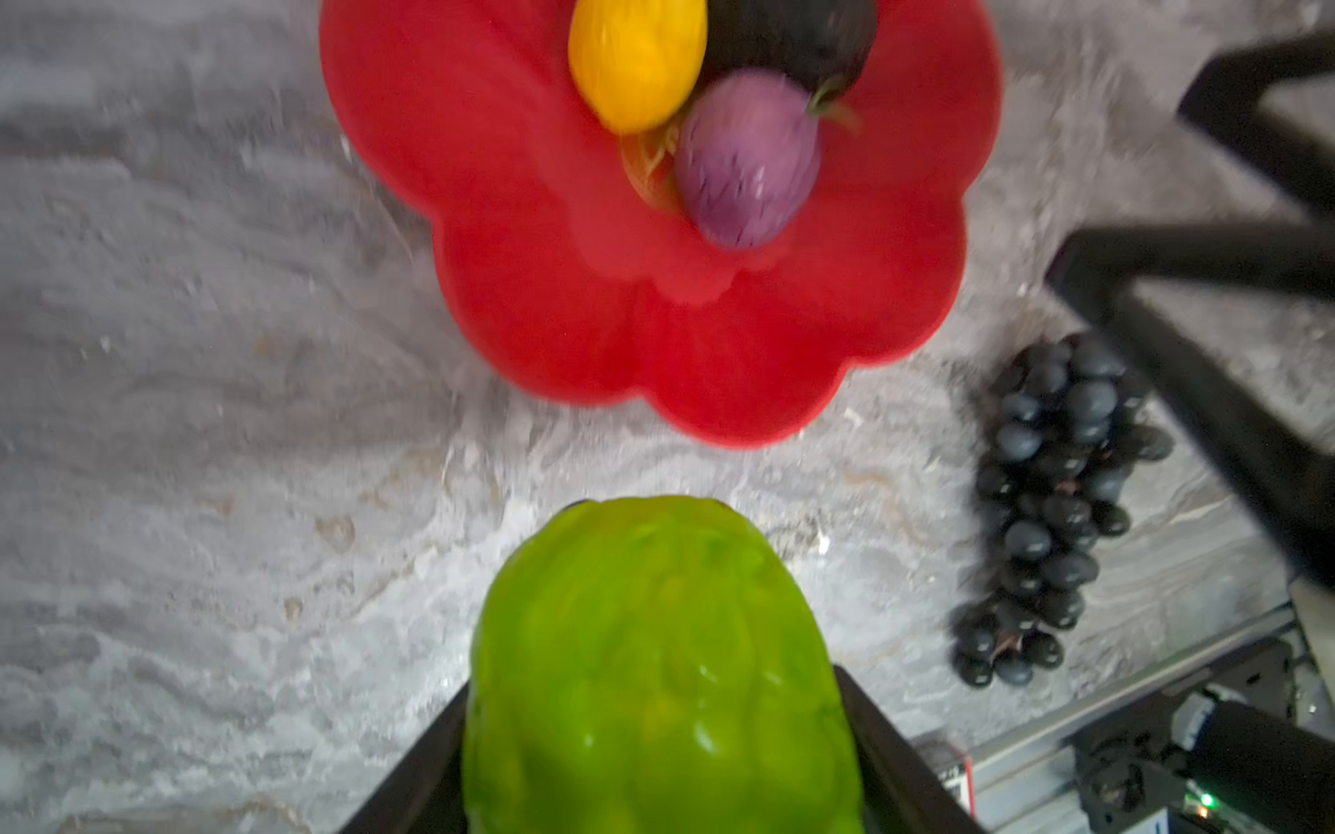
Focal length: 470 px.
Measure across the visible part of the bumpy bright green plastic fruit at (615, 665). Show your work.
True size ≈ 5.4 cm
Edge pixels: (471, 665), (829, 665)
Size in pixels = 829 - 471 = 358 px
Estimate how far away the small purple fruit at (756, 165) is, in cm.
18.0
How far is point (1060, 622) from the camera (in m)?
0.245
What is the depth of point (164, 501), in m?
0.181
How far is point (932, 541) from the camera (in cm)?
26.8
